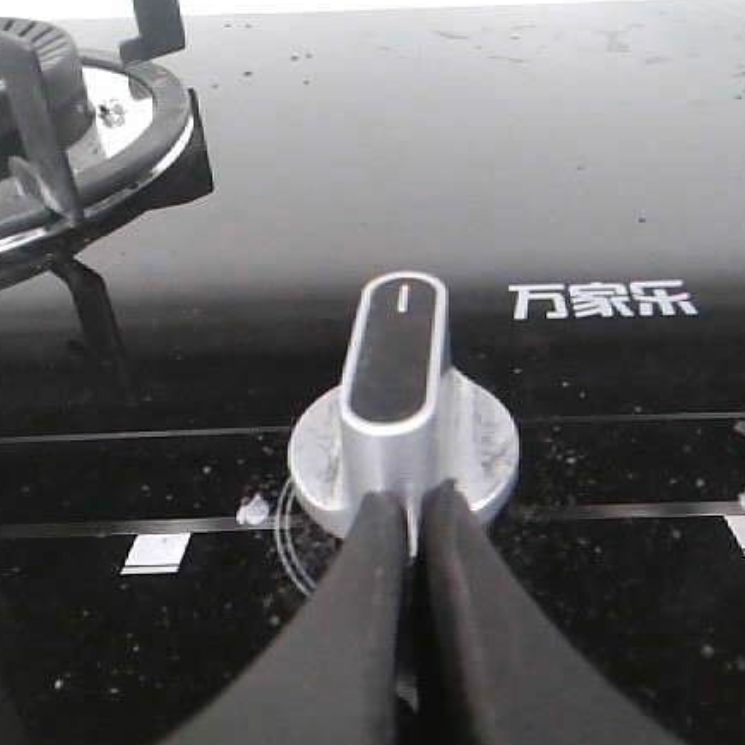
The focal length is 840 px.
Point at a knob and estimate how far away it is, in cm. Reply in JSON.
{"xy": [406, 423], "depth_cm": 13.0}
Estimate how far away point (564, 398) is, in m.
0.195
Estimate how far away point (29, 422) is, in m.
0.195
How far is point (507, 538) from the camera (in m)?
0.161
